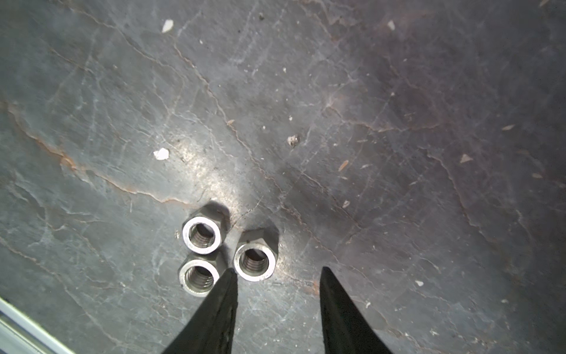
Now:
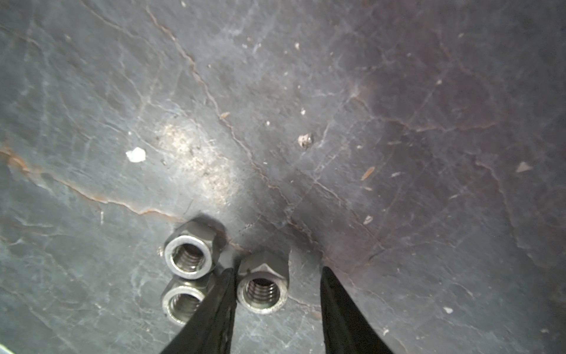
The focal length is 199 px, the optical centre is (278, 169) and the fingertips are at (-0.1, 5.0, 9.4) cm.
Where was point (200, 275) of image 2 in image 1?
[211, 250]
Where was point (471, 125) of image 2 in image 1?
[420, 126]
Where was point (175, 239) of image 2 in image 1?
[191, 220]
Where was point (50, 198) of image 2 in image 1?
[91, 190]
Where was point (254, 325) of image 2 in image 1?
[255, 300]
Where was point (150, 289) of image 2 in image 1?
[167, 268]
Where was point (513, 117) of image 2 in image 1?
[451, 119]
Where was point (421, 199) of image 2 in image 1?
[387, 186]
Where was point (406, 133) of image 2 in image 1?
[371, 133]
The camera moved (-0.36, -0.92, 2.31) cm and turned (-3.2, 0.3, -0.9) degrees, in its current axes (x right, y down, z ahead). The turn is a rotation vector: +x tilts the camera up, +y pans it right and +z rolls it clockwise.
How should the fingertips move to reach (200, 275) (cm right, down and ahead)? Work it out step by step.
Match in image 1: (211, 250)
Lens distortion: small
Without the rotation = (211, 250) rotated by (3.2, -0.3, 0.9) degrees = (210, 236)
Parallax in y = 236 − 275 = -39 px
Pixels from centre = 236 − 169 = 67 px
Depth = (focal length × move down − pixels from centre × move ahead) ÷ parallax = (199 × (-0.92) − 67 × 2.31) ÷ (-39) = (-183.08 − 154.77) ÷ (-39) = -337.85 ÷ (-39) = 8.7 cm
Right of the camera ≈ -3.4 cm
Down from the camera ≈ 4.3 cm
From the fingertips = (right, down, depth) − fingertips = (-3.4, 4.3, 8.7) − (-0.1, 5.0, 9.4) = (-3.3, -0.7, -0.7) cm
Between the fingers? maybe
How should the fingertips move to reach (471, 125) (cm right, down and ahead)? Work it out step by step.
Match in image 1: (420, 126)
Lens distortion: small
Without the rotation = (420, 126) rotated by (3.2, -0.3, 0.9) degrees = (421, 117)
Parallax in x = 421 − 471 = -50 px
Pixels from centre = 421 − 278 = 143 px
Depth = (focal length × move right − pixels from centre × move ahead) ÷ parallax = (199 × (-0.36) − 143 × 2.31) ÷ (-50) = (-71.64 − 330.33) ÷ (-50) = -401.97 ÷ (-50) = 8.0 cm
Right of the camera = (x − centre x) × depth ÷ focal length = (471 − 278) × 8.0 ÷ 199 = 7.8 cm
Down from the camera = (y − centre y) × depth ÷ focal length = (125 − 169) × 8.0 ÷ 199 = -1.8 cm
From the fingertips = (right, down, depth) − fingertips = (7.8, -1.8, 8.0) − (-0.1, 5.0, 9.4) = (7.9, -6.8, -1.4) cm
Between the fingers? no
